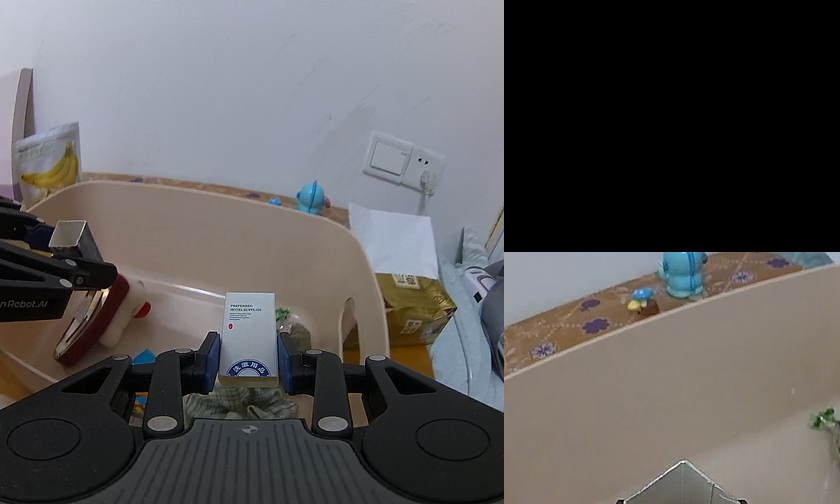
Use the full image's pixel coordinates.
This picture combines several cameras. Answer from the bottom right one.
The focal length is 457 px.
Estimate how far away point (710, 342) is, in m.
0.258
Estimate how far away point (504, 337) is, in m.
0.485
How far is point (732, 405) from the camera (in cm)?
29.0
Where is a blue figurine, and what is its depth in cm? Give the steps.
Position in the image: (684, 266)
Endpoints: (659, 264), (702, 268)
Span in pixels = sqrt((702 - 659)**2 + (268 - 264)**2) = 43 px
True span ~ 4.8 cm
Distance from the camera = focal length * true span / span in pixels = 457 * 4.8 / 43 = 51.0 cm
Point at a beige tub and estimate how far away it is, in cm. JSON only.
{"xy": [622, 381], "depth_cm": 24.3}
